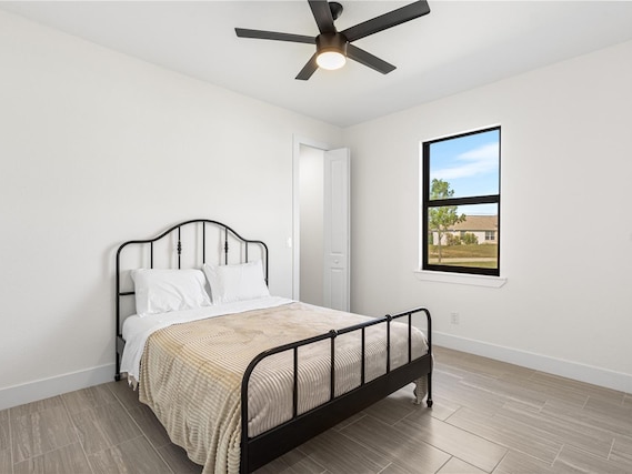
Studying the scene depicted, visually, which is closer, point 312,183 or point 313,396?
point 313,396

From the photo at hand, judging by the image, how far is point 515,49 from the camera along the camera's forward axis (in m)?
2.86

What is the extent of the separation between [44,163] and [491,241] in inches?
158

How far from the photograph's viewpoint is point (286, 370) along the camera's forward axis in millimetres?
1713

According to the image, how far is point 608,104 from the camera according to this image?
2.84m

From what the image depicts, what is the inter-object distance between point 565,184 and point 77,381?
4332 mm

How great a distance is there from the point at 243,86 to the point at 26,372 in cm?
304

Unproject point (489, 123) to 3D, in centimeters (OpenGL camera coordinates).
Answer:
(173, 113, -353)

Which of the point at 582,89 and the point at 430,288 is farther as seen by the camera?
the point at 430,288

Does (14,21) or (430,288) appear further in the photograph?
(430,288)

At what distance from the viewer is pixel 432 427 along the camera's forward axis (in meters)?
2.23

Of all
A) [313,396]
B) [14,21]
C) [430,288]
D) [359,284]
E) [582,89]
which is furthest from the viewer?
[359,284]

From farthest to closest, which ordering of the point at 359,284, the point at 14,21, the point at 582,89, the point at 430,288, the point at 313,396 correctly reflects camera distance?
the point at 359,284
the point at 430,288
the point at 582,89
the point at 14,21
the point at 313,396

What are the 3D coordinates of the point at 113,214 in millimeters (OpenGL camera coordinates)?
(-1680, 185, -2915)

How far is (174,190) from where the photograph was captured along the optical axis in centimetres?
329

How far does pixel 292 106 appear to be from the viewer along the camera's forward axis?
13.6 feet

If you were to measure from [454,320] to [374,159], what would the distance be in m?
2.17

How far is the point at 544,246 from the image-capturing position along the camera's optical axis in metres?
3.18

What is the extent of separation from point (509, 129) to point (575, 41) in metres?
0.83

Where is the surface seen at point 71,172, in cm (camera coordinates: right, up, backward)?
(-188, 50, -270)

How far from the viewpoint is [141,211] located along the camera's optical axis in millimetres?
3080

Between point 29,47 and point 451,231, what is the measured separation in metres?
4.08

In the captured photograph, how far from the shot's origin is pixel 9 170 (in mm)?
2434
